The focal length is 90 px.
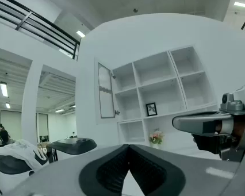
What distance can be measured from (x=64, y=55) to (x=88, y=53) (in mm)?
526

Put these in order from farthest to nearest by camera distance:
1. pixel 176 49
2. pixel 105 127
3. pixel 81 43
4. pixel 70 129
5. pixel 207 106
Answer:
1. pixel 70 129
2. pixel 81 43
3. pixel 105 127
4. pixel 176 49
5. pixel 207 106

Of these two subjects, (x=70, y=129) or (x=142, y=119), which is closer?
(x=142, y=119)

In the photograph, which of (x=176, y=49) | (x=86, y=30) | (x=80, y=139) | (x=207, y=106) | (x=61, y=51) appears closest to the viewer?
(x=207, y=106)

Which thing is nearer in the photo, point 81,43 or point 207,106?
point 207,106

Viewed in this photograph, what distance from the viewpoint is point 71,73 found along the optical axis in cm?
175.6

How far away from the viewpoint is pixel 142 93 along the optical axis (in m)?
1.017

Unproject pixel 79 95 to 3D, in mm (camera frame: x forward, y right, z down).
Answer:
(1688, -878, -65)

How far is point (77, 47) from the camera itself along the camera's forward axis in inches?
86.30

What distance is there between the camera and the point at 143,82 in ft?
3.592

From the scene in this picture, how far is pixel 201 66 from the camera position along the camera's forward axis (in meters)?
0.609

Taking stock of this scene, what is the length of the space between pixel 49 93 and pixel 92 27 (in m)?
3.036

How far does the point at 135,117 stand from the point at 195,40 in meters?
1.316

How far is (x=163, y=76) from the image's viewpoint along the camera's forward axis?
3.257 ft

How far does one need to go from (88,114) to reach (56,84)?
5.784ft

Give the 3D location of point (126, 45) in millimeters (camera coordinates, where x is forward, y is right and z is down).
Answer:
(1326, 55, -881)

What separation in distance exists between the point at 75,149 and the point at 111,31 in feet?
6.925

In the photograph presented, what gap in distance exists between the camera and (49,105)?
13.087 feet

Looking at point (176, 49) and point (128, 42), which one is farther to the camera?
point (128, 42)

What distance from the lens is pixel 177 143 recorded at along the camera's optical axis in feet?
2.536

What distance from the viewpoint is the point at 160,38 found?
106.5 centimetres

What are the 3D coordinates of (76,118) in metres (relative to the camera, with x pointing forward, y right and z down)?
(1.636, -0.936, 0.402)

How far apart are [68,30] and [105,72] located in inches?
157.19
